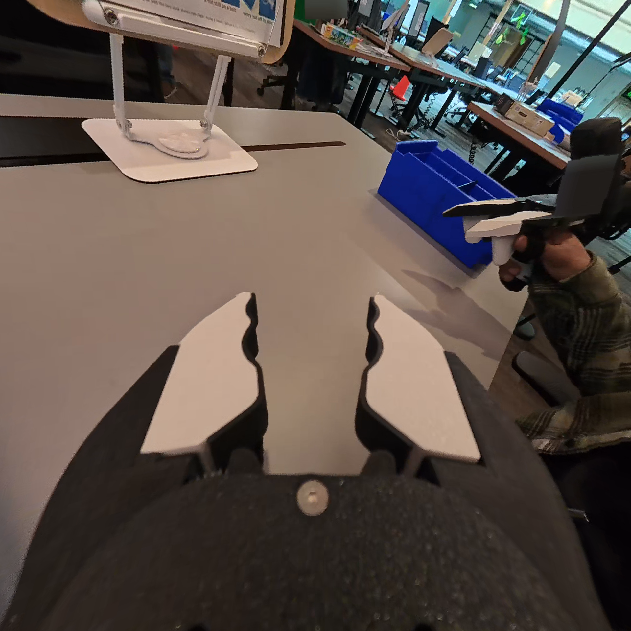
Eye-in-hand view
How far does the white stand seen at column 171, row 153 lie from the point of view of this shot? (Unit: meters) Digits only.
0.415
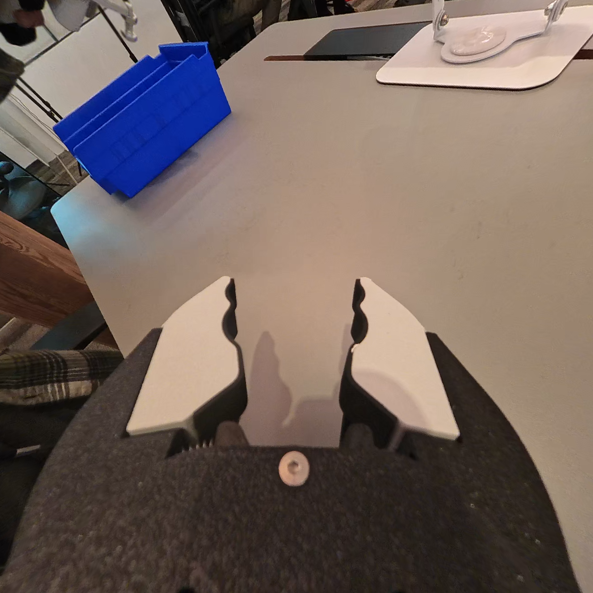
How far does the white flat stand seen at column 481, row 64 lie from the point of view of this shot? (Unit: meters) Digits only.
0.319
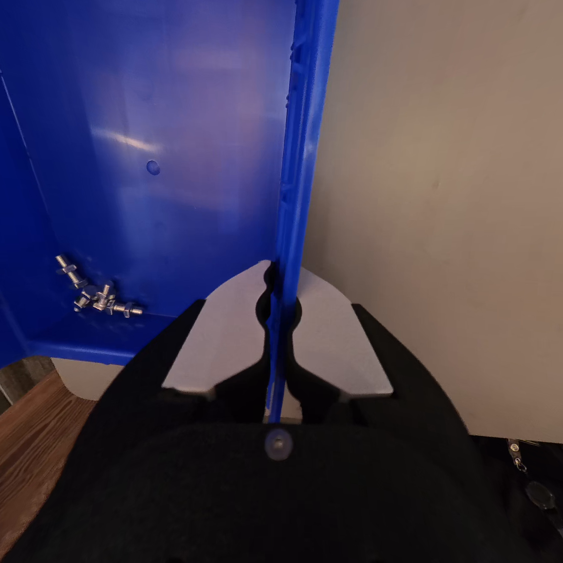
How far does the blue bin seen at column 292, row 213 lie from the point of view of this shot? (Unit: meters) Digits only.
0.086
